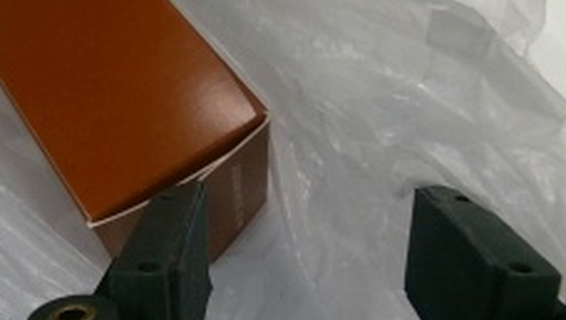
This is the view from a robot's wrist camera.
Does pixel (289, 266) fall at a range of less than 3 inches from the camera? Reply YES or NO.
NO.
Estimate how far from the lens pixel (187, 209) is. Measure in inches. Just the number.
3.4
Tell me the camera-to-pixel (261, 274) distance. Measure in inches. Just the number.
6.5
